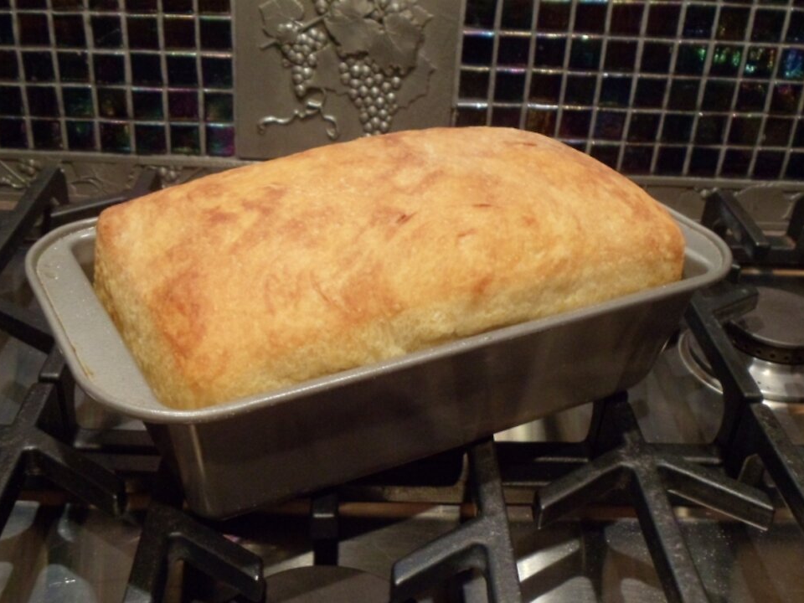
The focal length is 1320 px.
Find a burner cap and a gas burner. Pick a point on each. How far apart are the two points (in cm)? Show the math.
Burner cap: pixel (325, 586), depth ≈ 50.6 cm
Gas burner: pixel (775, 353), depth ≈ 63.0 cm
Difference in the image plane ≈ 23.0 cm
Depth difference = 63.0 - 50.6 = 12.4 cm
Total distance = √(difference in the image plane² + depth difference²) = √(23.0² + 12.4²) = 26.1 cm
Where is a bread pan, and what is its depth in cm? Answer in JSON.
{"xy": [363, 395], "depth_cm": 47.4}
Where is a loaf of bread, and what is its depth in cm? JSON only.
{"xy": [369, 256], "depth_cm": 48.6}
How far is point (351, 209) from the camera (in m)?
0.502
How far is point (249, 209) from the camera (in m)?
0.501
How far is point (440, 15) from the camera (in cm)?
66.1
